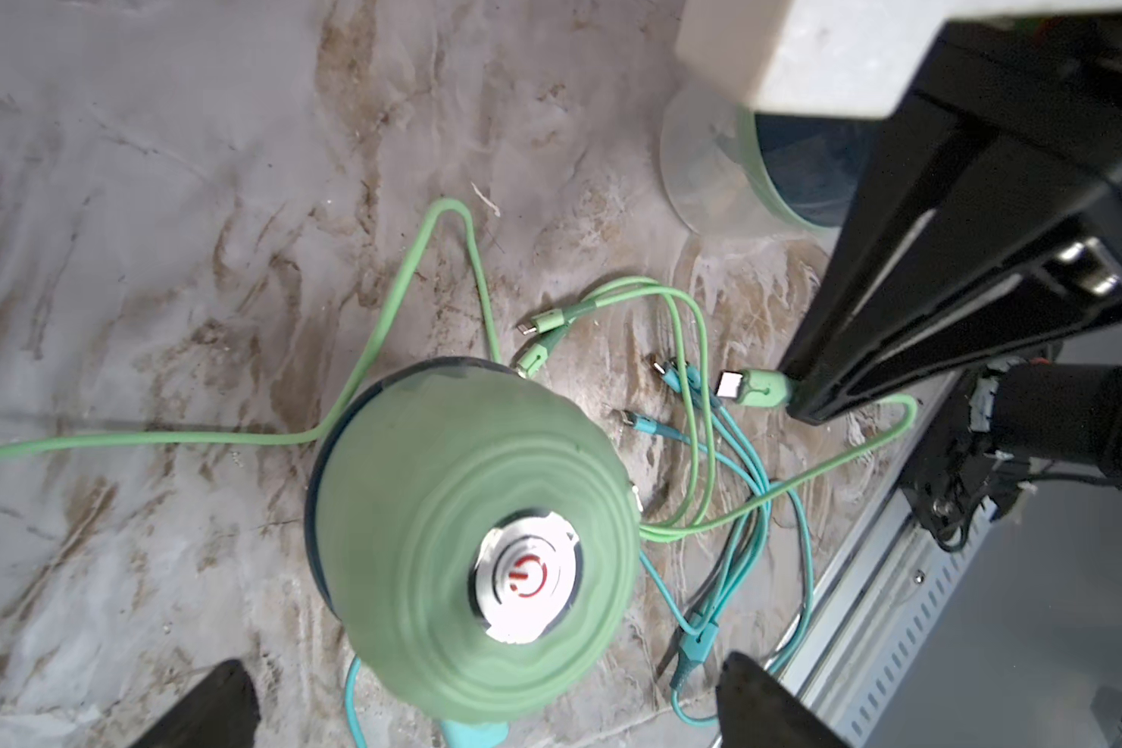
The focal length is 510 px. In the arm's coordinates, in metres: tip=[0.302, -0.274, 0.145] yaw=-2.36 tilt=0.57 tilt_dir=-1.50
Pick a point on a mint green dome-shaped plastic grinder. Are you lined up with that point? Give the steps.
Mint green dome-shaped plastic grinder: at (471, 499)
Spot straight below the gripper: (458, 641)
Offset right in the image ≈ 0.003 m
Offset up in the image ≈ 0.028 m
Image right, in the arm's axes = (cos(yaw), sin(yaw)) = (cos(-2.36), sin(-2.36)) = (-0.710, -0.704)
Image up, in the arm's axes = (-sin(yaw), cos(yaw)) = (0.704, -0.710)
Move = offset right × image right + offset up × image up = 0.003 × (-0.710, -0.704) + 0.028 × (0.704, -0.710) = (0.018, -0.022) m
Goal = tip + move = (0.302, -0.274) + (0.018, -0.022) = (0.320, -0.296) m
Distance to move = √(0.018² + (-0.022)²) = 0.028 m
Lined up (within 0.02 m)? 0.028 ≥ 0.02, so no
